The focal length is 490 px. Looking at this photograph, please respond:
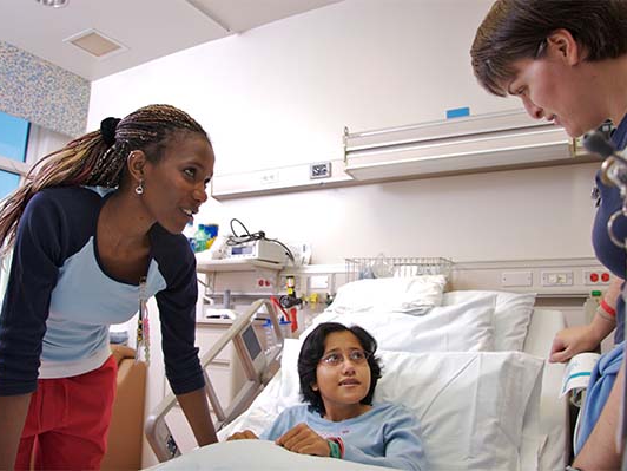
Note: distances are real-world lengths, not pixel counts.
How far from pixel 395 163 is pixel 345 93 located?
0.79 m

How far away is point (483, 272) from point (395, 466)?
1481 millimetres

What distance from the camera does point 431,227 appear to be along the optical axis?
2.79 m

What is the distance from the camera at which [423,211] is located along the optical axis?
282cm

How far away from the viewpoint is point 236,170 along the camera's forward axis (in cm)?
354

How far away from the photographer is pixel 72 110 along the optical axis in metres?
4.31

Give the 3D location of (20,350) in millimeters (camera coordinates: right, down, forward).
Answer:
(-645, 252, 1073)

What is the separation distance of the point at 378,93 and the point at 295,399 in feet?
6.37

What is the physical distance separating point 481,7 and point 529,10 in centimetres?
238

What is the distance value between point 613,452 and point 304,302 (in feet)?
8.33

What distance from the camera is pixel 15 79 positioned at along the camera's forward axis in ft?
12.6

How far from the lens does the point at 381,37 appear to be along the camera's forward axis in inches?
123

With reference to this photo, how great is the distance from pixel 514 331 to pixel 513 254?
559 mm

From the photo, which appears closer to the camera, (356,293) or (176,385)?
(176,385)

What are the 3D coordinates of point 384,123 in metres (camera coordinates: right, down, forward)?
(0.43, -0.68, 3.02)

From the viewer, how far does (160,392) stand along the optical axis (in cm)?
342

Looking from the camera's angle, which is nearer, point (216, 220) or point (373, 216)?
point (373, 216)

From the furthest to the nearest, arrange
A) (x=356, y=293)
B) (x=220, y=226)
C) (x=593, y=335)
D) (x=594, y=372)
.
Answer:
(x=220, y=226)
(x=356, y=293)
(x=593, y=335)
(x=594, y=372)

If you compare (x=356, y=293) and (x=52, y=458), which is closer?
(x=52, y=458)

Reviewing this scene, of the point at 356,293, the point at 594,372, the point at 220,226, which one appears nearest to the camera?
the point at 594,372

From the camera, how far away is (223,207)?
355 centimetres

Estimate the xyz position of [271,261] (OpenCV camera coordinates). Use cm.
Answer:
(-25, 16, 300)

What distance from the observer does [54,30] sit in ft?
12.0
